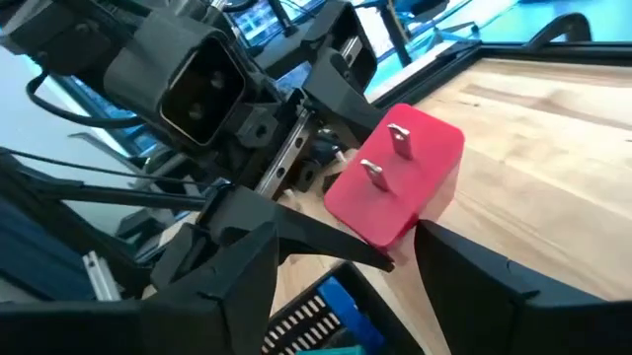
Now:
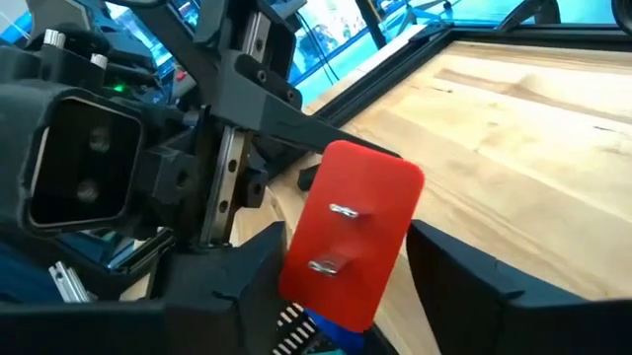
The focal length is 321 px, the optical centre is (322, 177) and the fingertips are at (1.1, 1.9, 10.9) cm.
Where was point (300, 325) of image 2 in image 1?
[320, 321]
